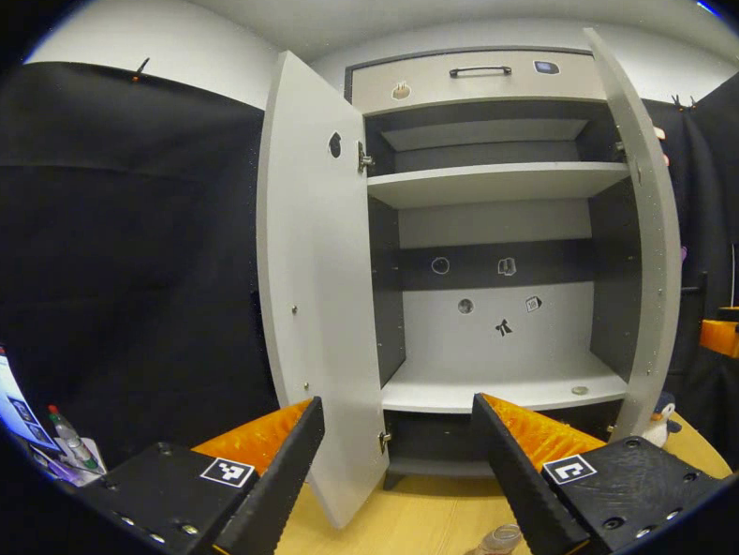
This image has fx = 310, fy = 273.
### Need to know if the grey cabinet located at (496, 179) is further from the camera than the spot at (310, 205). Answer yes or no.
yes

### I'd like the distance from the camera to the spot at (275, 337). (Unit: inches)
10.3

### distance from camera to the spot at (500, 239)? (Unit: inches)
25.4

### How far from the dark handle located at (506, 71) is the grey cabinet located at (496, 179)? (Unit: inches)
9.2

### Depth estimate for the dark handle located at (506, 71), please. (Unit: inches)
14.3

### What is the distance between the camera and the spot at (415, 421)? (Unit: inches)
28.5

